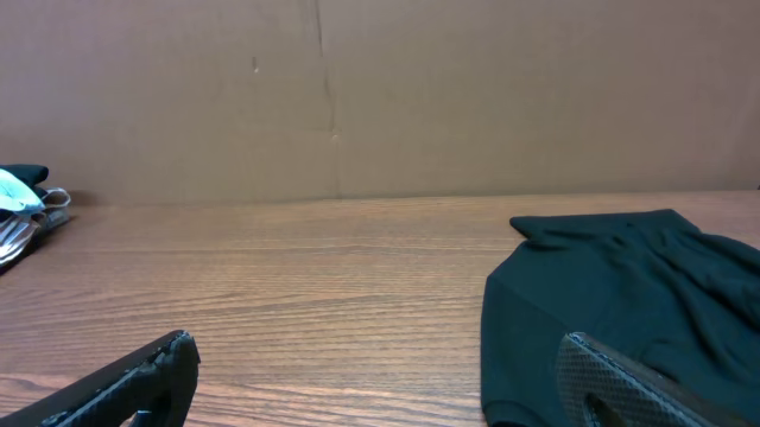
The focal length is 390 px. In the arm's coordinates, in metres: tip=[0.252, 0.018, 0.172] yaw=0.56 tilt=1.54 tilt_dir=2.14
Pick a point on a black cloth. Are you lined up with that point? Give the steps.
Black cloth: at (624, 278)
Going straight down, the gripper lands: below the image
Offset right in the image ≈ 0.240 m
Offset up in the image ≈ 0.255 m
Image right, in the arm's axes = (cos(yaw), sin(yaw)) = (cos(0.56), sin(0.56)) = (0.847, 0.531)
Image up, in the arm's axes = (-sin(yaw), cos(yaw)) = (-0.531, 0.847)
Move = offset right * image right + offset up * image up = 0.240 * (0.847, 0.531) + 0.255 * (-0.531, 0.847) = (0.068, 0.343) m
Goal = tip + move = (0.252, 0.018) + (0.068, 0.343) = (0.320, 0.361) m
Length of the move = sqrt(0.068^2 + 0.343^2) = 0.350 m
Lined up (within 0.02 m)? 0.350 >= 0.02, so no
